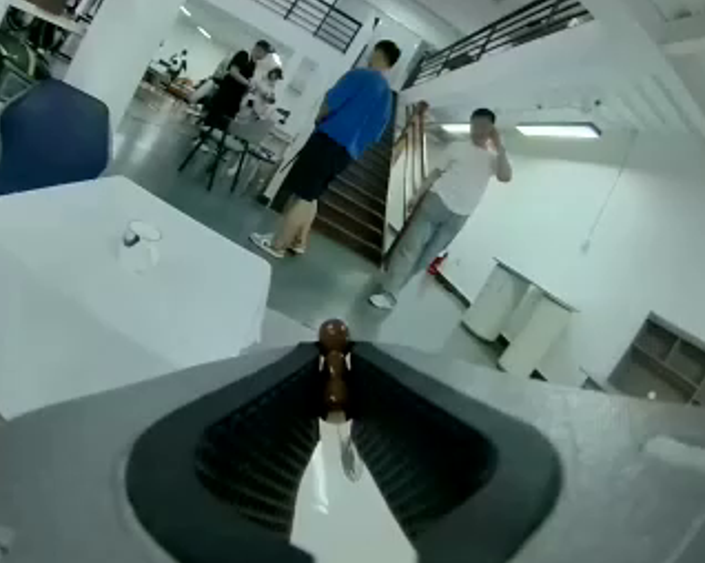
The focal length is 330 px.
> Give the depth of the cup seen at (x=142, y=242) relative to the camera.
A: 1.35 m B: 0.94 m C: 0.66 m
C
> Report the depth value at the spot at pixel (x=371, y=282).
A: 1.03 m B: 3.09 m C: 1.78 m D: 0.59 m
B
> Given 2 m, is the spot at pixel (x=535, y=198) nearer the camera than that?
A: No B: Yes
A
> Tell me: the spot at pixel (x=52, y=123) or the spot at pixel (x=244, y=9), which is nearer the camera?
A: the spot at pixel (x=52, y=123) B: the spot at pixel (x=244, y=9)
A
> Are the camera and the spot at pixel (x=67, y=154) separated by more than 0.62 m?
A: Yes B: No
A
